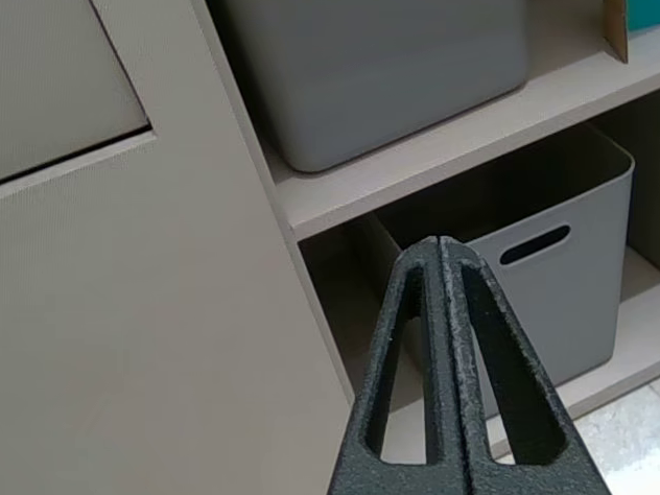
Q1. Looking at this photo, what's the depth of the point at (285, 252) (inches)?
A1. Roughly 20.7 inches.

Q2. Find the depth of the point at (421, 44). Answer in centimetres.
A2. Roughly 54.4 centimetres.

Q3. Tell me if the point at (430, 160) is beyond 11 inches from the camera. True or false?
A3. True.

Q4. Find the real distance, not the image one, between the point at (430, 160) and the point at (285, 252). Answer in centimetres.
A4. Roughly 15.0 centimetres.

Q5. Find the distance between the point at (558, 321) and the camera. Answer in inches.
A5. Roughly 29.7 inches.

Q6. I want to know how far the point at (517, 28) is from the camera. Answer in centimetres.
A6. Roughly 57.4 centimetres.

